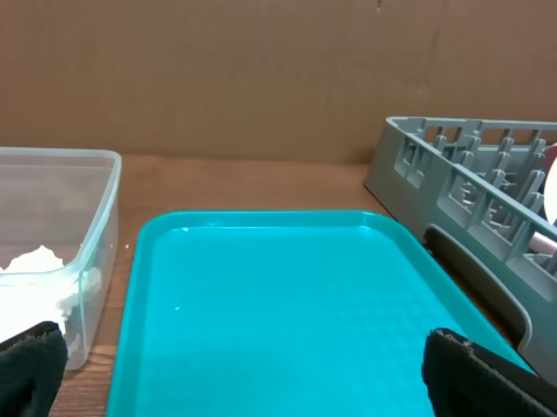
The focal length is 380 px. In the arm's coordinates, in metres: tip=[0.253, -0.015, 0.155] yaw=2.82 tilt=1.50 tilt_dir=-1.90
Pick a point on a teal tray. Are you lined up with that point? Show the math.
Teal tray: at (289, 301)
Going straight down, the gripper lands: below the image
Offset right in the image ≈ 0.055 m
Offset up in the image ≈ 0.189 m
Image right, in the arm's axes = (cos(yaw), sin(yaw)) = (cos(2.82), sin(2.82)) = (-0.949, 0.316)
Image up, in the arm's axes = (-sin(yaw), cos(yaw)) = (-0.316, -0.949)
Move = offset right × image right + offset up × image up = 0.055 × (-0.949, 0.316) + 0.189 × (-0.316, -0.949) = (-0.112, -0.162) m
Goal = tip + move = (0.253, -0.015) + (-0.112, -0.162) = (0.141, -0.177) m
Length of the move = √((-0.112)² + (-0.162)²) = 0.197 m
Lined up (within 0.02 m)? 0.197 ≥ 0.02, so no
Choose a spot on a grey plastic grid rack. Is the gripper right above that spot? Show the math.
Grey plastic grid rack: at (457, 185)
Going straight down, the gripper lands: below the image
Offset right in the image ≈ 0.230 m
Offset up in the image ≈ 0.288 m
Image right, in the arm's axes = (cos(yaw), sin(yaw)) = (cos(2.82), sin(2.82)) = (-0.949, 0.316)
Image up, in the arm's axes = (-sin(yaw), cos(yaw)) = (-0.316, -0.949)
Move = offset right × image right + offset up × image up = 0.230 × (-0.949, 0.316) + 0.288 × (-0.316, -0.949) = (-0.309, -0.201) m
Goal = tip + move = (0.253, -0.015) + (-0.309, -0.201) = (-0.056, -0.216) m
Length of the move = √((-0.309)² + (-0.201)²) = 0.369 m
Lined up (within 0.02 m)? 0.369 ≥ 0.02, so no
